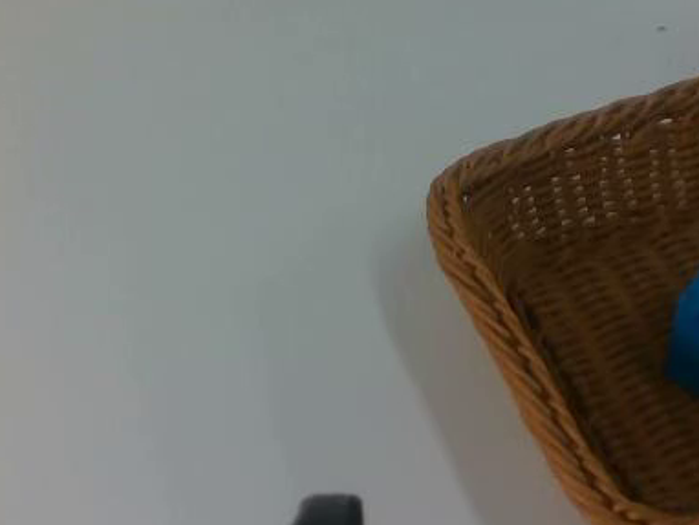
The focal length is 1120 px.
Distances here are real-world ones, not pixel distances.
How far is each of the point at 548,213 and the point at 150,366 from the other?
0.609ft

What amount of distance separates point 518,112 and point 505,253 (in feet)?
0.391

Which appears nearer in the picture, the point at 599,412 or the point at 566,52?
the point at 599,412

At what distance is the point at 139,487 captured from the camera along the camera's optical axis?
1.492ft

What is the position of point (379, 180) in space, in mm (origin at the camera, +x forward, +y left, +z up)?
(554, -15, 41)

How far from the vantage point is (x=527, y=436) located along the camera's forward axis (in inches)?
17.84

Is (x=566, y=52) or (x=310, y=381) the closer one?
(x=310, y=381)

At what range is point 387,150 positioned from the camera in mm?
567

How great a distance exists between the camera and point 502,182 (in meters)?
0.470

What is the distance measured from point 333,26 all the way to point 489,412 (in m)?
0.272

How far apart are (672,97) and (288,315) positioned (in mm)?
193

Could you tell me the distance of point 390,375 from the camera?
478mm

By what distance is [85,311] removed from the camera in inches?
20.35

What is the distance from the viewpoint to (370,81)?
604 mm

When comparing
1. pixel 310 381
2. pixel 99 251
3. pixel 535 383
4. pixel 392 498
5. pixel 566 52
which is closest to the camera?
pixel 535 383

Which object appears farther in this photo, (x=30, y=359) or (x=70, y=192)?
(x=70, y=192)

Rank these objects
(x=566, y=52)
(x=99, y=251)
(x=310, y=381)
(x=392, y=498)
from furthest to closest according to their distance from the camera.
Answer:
(x=566, y=52) → (x=99, y=251) → (x=310, y=381) → (x=392, y=498)

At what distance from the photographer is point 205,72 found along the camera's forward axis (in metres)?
0.621

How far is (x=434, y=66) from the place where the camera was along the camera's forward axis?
607 millimetres

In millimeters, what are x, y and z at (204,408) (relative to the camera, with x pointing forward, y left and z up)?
(476, 61, -62)

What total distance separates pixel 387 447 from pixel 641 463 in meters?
0.101

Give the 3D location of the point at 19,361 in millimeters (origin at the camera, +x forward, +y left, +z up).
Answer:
(502, 145, -44)

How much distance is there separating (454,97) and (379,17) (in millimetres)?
82
